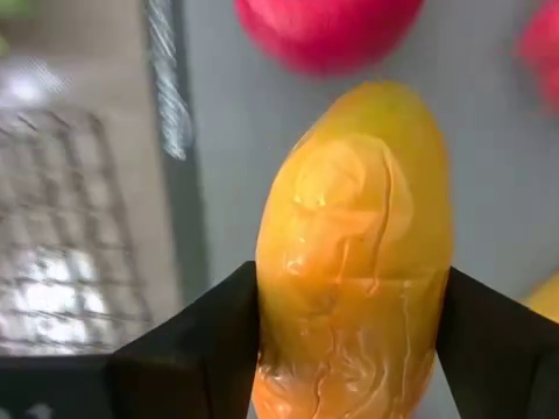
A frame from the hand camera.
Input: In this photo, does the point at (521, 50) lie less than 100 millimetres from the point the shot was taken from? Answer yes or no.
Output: no
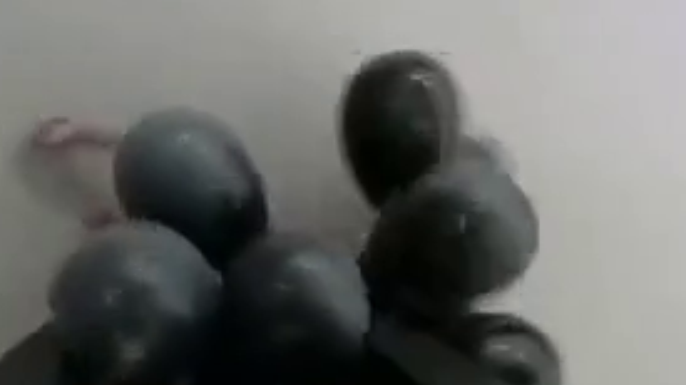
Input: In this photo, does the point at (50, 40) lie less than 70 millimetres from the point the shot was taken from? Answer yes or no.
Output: no
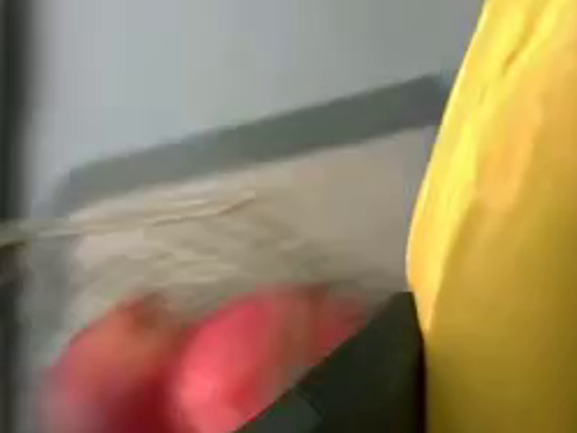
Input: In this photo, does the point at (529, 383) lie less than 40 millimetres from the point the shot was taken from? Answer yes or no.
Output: no
